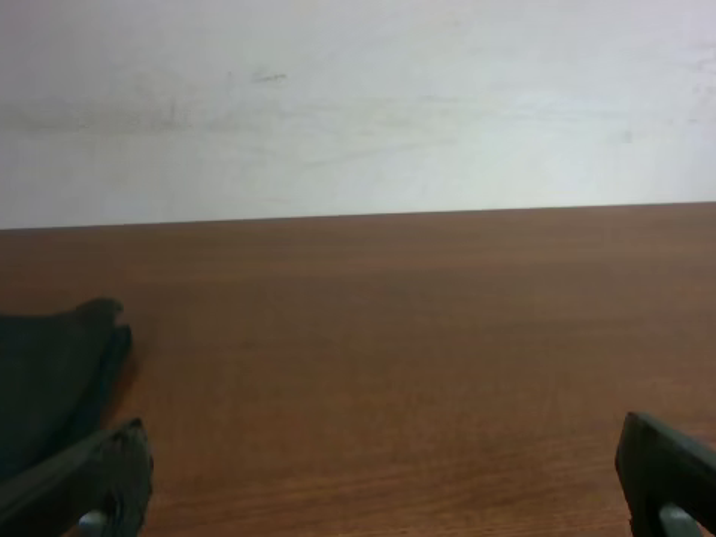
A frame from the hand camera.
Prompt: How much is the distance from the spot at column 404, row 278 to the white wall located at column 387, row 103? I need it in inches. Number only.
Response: 8.6

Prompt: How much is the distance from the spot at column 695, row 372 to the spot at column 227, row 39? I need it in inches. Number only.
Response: 21.5

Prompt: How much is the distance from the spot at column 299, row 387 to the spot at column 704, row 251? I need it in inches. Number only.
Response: 19.3

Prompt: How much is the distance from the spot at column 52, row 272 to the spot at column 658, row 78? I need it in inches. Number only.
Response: 28.8

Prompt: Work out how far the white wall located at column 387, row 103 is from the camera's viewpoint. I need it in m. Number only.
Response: 0.569

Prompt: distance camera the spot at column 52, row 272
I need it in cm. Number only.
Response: 51.3

